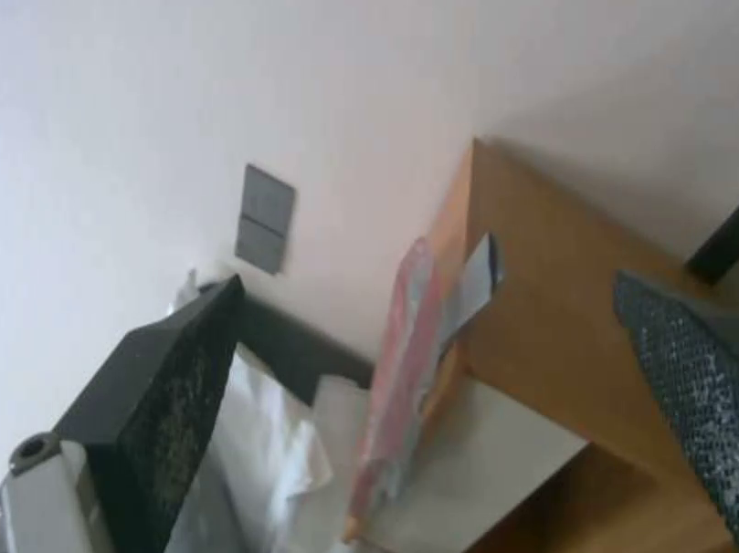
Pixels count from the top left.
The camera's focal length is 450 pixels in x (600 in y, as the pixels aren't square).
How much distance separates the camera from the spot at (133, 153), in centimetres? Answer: 84.5 cm
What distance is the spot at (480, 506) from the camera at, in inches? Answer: 22.6 in
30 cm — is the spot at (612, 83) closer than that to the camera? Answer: No
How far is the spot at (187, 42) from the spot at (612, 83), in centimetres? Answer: 63.6 cm
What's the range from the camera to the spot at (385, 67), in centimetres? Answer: 64.8 cm
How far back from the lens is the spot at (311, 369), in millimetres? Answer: 989 mm
